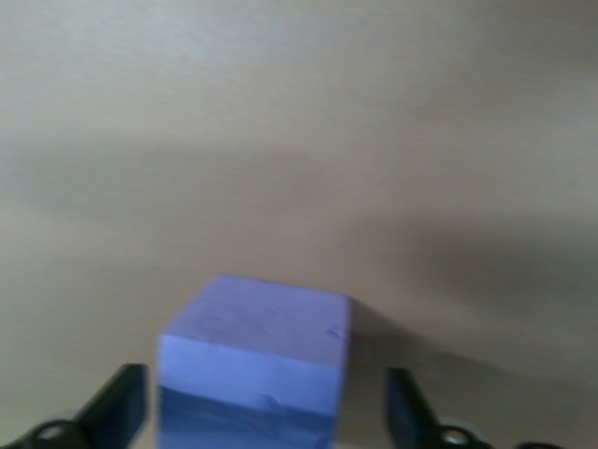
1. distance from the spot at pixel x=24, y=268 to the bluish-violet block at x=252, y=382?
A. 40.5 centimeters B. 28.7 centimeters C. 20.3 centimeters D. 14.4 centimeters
D
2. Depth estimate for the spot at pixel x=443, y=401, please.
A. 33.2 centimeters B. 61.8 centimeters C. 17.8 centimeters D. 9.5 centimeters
C
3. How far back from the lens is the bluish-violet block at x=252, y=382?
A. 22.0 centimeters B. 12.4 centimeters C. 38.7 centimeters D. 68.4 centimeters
B
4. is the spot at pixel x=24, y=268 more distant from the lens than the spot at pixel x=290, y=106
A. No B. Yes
B
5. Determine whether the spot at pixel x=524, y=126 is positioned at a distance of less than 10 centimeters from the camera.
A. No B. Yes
A
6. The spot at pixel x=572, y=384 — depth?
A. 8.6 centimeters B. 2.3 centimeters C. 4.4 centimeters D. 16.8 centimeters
D
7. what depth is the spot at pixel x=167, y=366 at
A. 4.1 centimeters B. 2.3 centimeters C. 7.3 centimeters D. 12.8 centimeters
D
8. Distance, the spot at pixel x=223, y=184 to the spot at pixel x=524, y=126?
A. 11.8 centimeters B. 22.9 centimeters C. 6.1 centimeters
A
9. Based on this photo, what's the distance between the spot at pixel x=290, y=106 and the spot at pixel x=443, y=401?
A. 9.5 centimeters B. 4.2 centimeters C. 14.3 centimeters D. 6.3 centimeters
C
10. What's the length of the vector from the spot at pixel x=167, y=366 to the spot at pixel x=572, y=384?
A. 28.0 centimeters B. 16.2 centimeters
B
